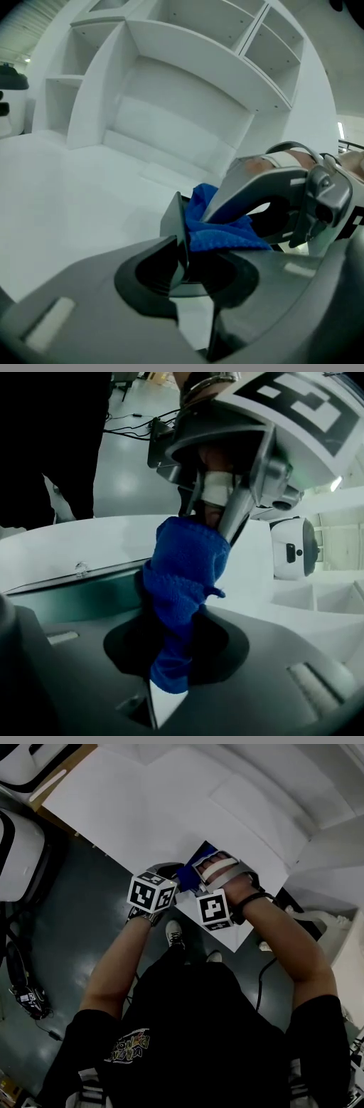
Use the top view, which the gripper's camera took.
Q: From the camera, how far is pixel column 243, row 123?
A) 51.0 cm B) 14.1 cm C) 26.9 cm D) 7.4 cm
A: A
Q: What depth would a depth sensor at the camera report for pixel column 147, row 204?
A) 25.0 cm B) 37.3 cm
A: A
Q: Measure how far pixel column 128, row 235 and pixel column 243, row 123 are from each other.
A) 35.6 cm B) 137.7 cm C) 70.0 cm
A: C
